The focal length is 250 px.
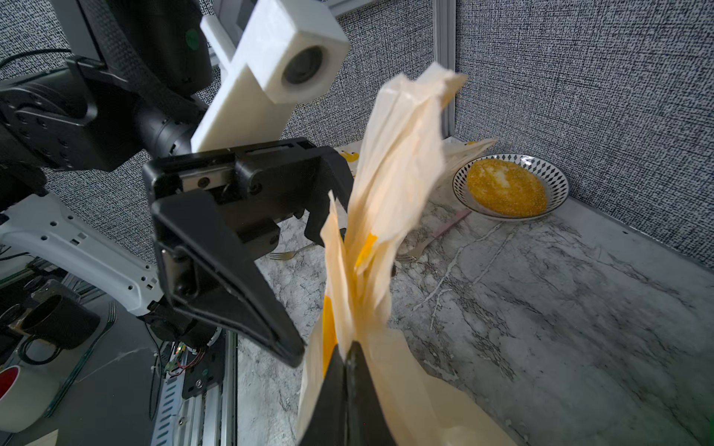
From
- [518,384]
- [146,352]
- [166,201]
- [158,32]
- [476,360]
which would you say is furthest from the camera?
[146,352]

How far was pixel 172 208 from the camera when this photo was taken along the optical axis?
0.11 m

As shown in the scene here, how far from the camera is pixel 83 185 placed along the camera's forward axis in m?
0.58

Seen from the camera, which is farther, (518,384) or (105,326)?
(105,326)

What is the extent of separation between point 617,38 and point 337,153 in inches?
20.58

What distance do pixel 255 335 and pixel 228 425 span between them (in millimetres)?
399

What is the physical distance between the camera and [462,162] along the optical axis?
600 millimetres

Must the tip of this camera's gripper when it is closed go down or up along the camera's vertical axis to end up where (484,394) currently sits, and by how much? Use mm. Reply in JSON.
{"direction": "down", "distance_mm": 168}

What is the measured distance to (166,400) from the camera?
17.12 inches

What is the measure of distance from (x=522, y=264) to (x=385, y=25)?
1.986ft

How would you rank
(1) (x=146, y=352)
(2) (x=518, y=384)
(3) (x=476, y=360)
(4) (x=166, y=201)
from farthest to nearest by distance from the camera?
(1) (x=146, y=352) > (3) (x=476, y=360) > (2) (x=518, y=384) > (4) (x=166, y=201)

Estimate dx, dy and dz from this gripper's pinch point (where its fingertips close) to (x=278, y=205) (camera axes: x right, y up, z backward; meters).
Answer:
(-0.045, 0.058, -0.066)

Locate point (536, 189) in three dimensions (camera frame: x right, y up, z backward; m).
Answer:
(0.353, 0.048, -0.467)

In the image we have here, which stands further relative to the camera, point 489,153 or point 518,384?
point 489,153

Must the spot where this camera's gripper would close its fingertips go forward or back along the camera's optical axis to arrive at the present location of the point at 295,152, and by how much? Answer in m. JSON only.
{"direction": "forward", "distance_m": 0.064}

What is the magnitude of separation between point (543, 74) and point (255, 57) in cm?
64.1

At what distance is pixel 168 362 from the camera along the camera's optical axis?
0.47 meters

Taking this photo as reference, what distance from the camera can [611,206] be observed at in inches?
18.61

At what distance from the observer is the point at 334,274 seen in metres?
0.09

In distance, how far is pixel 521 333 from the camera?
1.201ft

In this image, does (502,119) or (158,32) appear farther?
(502,119)

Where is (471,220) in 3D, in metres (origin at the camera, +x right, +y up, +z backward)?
(0.267, -0.007, -0.537)

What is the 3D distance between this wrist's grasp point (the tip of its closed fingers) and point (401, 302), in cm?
37.9

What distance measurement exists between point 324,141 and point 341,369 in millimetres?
711

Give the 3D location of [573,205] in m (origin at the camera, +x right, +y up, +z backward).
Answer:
(0.446, 0.021, -0.493)

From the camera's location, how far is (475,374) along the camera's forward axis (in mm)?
346

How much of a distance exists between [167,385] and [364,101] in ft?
2.47
